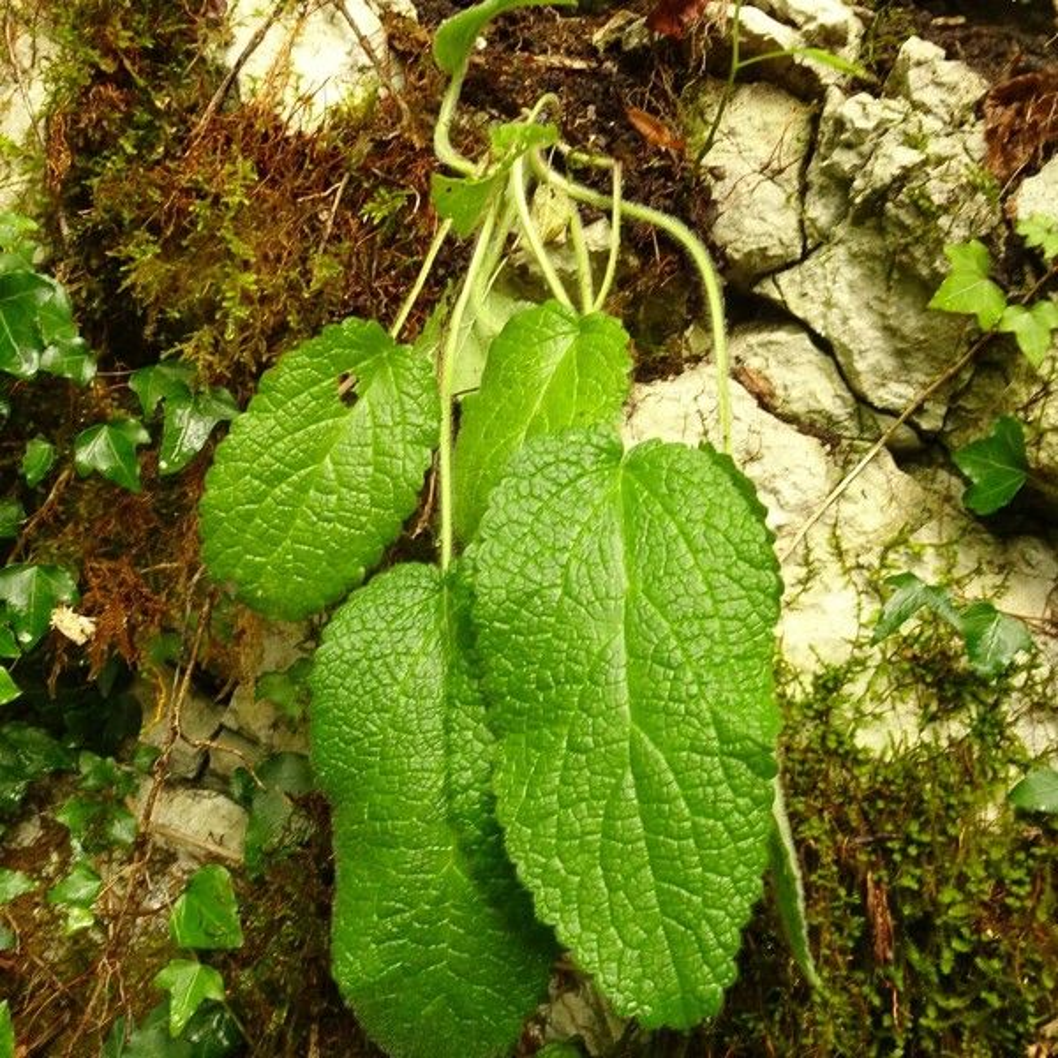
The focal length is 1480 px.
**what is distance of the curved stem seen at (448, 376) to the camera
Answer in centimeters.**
28.7

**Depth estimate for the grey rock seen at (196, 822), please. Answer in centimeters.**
33.5

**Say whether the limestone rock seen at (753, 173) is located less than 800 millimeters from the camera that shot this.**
yes

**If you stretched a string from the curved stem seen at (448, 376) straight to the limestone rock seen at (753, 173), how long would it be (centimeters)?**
9.0

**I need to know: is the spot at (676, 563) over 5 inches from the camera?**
yes

